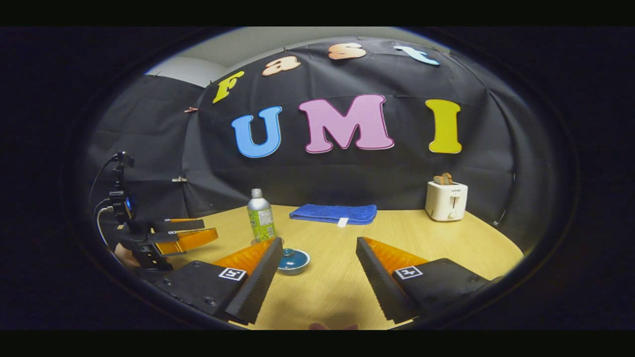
true distance pixel column 349, row 137 to pixel column 254, row 261 ... 563 mm
distance pixel column 264, row 177 to pixel column 308, row 189 ... 253 mm
distance camera to pixel column 254, row 261 ... 93 mm
Distance (pixel column 416, row 158, pixel column 251, row 282) ... 623 mm
